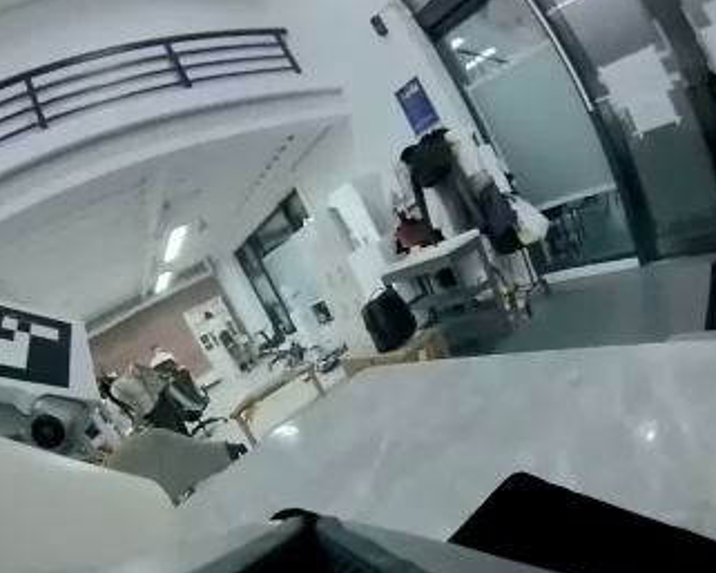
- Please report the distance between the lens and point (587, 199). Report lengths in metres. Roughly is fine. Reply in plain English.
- Approximately 2.6 m.
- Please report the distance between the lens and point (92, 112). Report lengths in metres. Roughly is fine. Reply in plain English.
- Approximately 2.1 m.
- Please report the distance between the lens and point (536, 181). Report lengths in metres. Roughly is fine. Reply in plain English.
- Approximately 2.8 m.
